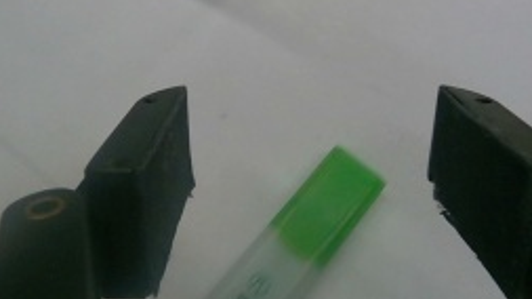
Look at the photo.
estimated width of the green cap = 2.3 cm.
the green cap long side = 3.9 cm.
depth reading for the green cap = 16.3 cm.
